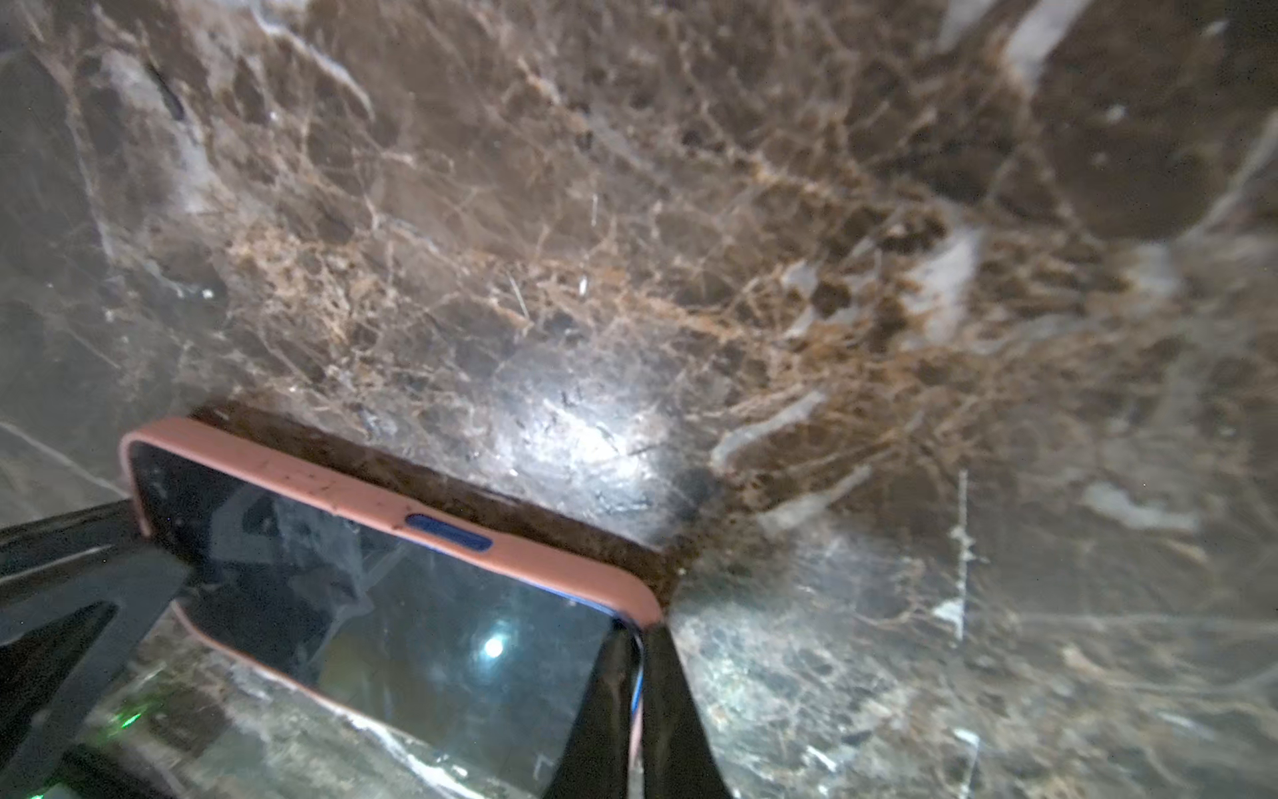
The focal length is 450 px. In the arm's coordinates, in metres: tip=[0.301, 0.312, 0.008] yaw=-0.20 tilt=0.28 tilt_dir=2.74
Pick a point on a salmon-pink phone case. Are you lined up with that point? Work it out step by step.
Salmon-pink phone case: pixel (596, 584)
Where the gripper would land: (648, 606)
Gap right in the picture ≈ -0.009 m
Gap up in the picture ≈ 0.011 m
Picture right, in the arm's axes = (cos(yaw), sin(yaw)) = (cos(-0.20), sin(-0.20)) = (0.980, -0.199)
Picture up, in the arm's axes = (-sin(yaw), cos(yaw)) = (0.199, 0.980)
Move = gap right × picture right + gap up × picture up = -0.009 × (0.980, -0.199) + 0.011 × (0.199, 0.980) = (-0.007, 0.013) m
New position = tip + move = (0.301, 0.312) + (-0.007, 0.013) = (0.294, 0.325) m
Distance to move = √((-0.007)² + 0.013²) = 0.015 m
Lined up (within 0.02 m)? 0.015 < 0.02, so yes
